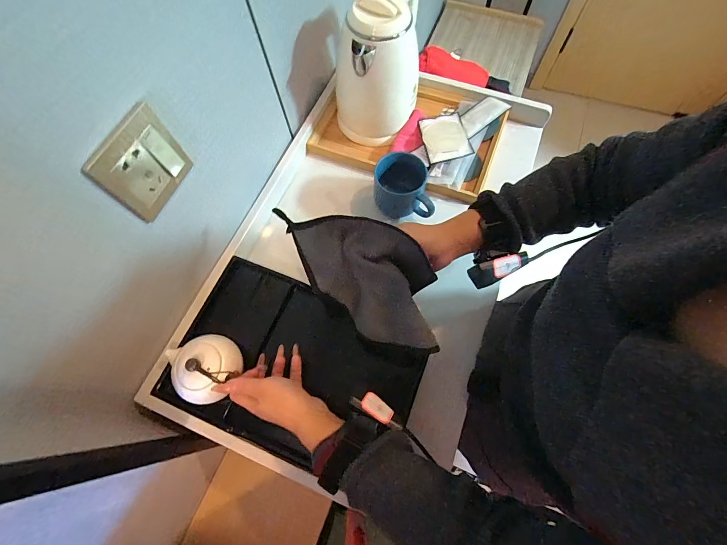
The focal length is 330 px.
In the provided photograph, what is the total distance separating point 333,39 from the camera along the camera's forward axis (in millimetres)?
607

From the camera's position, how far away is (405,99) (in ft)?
1.82

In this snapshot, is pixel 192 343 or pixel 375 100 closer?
pixel 192 343

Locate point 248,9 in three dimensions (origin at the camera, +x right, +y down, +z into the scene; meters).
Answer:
(-0.141, -0.320, 0.398)

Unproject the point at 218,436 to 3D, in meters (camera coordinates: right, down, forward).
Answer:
(-0.181, 0.205, 0.408)

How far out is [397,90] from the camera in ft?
1.77

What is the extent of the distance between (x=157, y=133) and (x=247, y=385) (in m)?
0.28

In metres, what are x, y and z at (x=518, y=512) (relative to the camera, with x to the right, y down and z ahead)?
(0.126, 0.195, 0.265)

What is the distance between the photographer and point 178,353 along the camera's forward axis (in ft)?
1.35

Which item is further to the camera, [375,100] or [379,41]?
[375,100]

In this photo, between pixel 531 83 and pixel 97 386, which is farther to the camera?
pixel 531 83

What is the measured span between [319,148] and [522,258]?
0.40m

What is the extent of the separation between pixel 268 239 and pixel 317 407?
308mm

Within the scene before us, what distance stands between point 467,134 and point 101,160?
530 mm

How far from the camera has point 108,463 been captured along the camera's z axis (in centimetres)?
31.2

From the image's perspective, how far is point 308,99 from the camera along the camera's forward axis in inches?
23.69

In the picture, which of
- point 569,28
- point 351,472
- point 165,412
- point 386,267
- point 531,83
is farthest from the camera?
point 531,83

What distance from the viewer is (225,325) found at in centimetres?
49.2

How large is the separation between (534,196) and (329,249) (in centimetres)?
24.3

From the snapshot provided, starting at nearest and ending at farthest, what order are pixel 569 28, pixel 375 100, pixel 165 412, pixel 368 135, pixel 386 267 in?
pixel 386 267, pixel 165 412, pixel 375 100, pixel 368 135, pixel 569 28

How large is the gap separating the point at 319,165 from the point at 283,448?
46.4 cm

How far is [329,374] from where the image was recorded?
0.46 metres

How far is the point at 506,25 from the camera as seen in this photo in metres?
1.26
